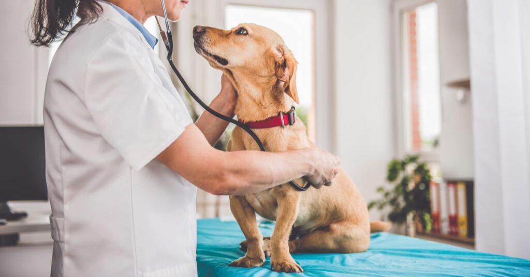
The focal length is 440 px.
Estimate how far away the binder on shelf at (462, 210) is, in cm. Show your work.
Edge pixels: (461, 182), (462, 238)
True span ≈ 32.5 cm
Span in pixels = √((462 - 461)² + (238 - 182)²) = 56 px
Depth = focal length · true span / span in pixels = 440 · 32.5 / 56 = 255.4 cm
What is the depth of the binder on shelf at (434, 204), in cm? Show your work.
Edge pixels: (434, 181), (436, 232)
True span ≈ 32.8 cm
Span in pixels = √((436 - 434)² + (232 - 181)²) = 51 px
Depth = focal length · true span / span in pixels = 440 · 32.8 / 51 = 283.0 cm
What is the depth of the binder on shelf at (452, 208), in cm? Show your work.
Edge pixels: (452, 182), (452, 234)
True span ≈ 31.5 cm
Span in pixels = 234 - 182 = 52 px
Depth = focal length · true span / span in pixels = 440 · 31.5 / 52 = 266.5 cm
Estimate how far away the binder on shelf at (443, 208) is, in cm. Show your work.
Edge pixels: (442, 182), (444, 233)
True span ≈ 31.7 cm
Span in pixels = √((444 - 442)² + (233 - 182)²) = 51 px
Depth = focal length · true span / span in pixels = 440 · 31.7 / 51 = 273.5 cm
